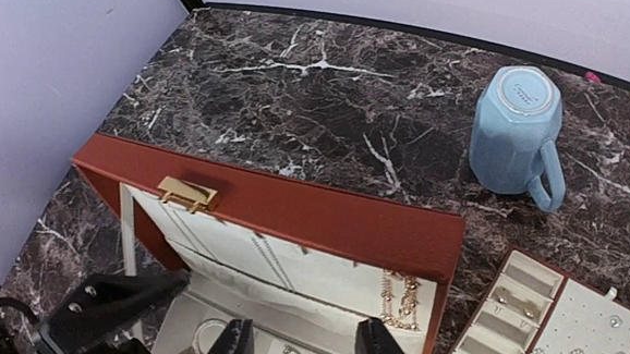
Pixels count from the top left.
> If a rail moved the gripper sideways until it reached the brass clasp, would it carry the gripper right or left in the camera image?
left
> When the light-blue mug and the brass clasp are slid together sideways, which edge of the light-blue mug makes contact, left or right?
left
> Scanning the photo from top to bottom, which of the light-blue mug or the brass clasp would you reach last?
the brass clasp
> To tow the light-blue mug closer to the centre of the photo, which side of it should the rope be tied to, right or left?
left
